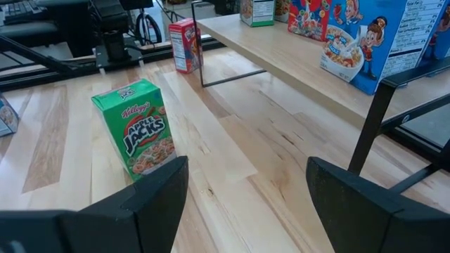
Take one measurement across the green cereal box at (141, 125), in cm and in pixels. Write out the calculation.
Actual size: about 7.3 cm
Opposite edges: (111, 140), (165, 114)
Size in the image = sqrt((165 - 111)^2 + (140 - 114)^2) = 60 px
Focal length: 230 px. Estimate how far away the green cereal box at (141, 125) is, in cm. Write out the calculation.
Distance from the camera = focal length * actual size / size in the image = 230 * 7.3 / 60 = 28.0 cm
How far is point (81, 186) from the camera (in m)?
0.319
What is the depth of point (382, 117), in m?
0.160
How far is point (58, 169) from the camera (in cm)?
34.8
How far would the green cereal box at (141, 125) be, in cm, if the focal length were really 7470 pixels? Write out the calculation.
Distance from the camera = focal length * actual size / size in the image = 7470 * 7.3 / 60 = 908.9 cm
